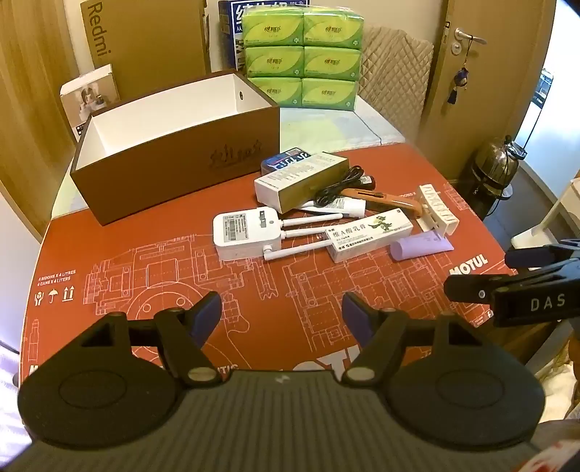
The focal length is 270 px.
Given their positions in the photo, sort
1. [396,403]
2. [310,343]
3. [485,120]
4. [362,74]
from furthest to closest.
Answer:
[485,120] → [362,74] → [310,343] → [396,403]

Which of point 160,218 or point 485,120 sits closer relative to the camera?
point 160,218

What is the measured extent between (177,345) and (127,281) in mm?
318

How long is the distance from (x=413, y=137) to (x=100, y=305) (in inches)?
47.09

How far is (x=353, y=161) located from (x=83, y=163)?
0.489 m

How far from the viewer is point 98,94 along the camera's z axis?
1.423ft

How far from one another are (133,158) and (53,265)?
0.241m

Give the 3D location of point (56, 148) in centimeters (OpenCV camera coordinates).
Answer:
(-52.3, -19.0, 43.9)

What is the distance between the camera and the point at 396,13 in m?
0.655

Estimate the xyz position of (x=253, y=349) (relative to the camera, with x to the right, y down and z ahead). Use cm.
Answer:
(-3.2, 13.0, 27.6)

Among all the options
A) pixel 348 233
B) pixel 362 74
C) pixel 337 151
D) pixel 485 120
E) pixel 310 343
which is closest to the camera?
pixel 310 343

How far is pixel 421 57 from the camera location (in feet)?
2.499

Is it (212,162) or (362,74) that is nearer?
(212,162)

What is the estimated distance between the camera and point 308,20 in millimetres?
441

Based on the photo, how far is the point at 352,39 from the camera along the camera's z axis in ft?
1.541

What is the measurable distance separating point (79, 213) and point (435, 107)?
1214 millimetres

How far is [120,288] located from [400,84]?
104.1 cm

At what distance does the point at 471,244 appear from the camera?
1.178ft

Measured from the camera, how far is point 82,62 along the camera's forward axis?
0.515 meters

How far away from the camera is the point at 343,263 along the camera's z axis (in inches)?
13.68

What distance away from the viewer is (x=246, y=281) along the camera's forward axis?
1.088 ft

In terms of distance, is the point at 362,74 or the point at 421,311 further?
the point at 362,74

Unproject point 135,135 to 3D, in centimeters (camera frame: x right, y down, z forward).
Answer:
(-33.6, -21.8, 52.4)
